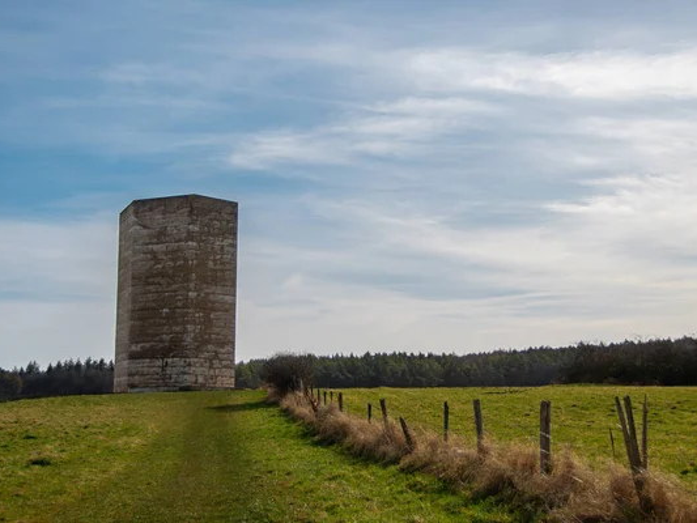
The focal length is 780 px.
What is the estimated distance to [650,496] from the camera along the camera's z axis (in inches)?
361

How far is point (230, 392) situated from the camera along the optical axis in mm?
47762

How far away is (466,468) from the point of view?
1331 centimetres

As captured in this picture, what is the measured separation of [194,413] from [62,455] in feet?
45.6

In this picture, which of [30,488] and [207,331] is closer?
[30,488]

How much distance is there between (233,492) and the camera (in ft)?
50.3

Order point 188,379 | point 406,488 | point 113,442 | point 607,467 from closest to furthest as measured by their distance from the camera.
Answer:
point 607,467, point 406,488, point 113,442, point 188,379

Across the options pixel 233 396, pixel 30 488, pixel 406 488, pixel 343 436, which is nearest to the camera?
pixel 406 488

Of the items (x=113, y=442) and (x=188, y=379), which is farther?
(x=188, y=379)

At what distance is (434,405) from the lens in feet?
121

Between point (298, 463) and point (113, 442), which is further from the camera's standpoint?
point (113, 442)

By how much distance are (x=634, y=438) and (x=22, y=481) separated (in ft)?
44.9

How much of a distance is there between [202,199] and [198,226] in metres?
2.16

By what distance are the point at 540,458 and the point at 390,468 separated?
14.1 ft

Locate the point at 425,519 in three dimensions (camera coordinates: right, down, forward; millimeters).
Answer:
(1113, 3727, 11198)

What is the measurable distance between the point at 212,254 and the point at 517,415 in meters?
32.5

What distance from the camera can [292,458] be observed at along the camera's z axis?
19.0m

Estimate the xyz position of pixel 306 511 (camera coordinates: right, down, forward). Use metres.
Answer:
(-0.69, 4.10, 12.71)

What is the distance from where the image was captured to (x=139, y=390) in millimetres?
57366

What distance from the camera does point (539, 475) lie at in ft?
37.6

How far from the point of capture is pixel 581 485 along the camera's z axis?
1045 centimetres

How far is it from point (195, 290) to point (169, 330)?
3469mm

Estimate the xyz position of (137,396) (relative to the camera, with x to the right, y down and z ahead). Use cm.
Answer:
(-1227, 789, 4519)
